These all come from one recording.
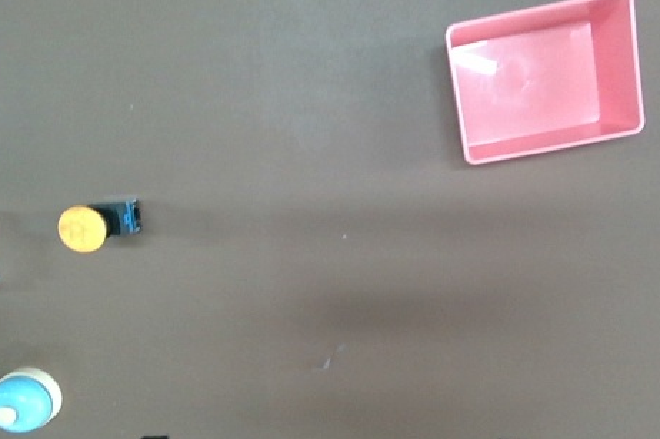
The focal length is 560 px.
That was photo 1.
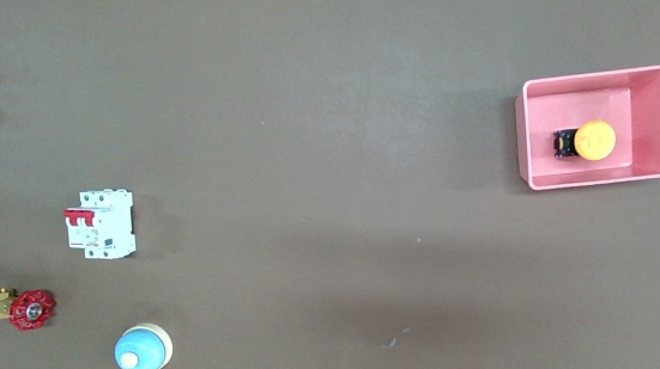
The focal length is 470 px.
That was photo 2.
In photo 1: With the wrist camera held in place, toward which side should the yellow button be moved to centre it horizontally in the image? Right
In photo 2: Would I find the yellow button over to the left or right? Right
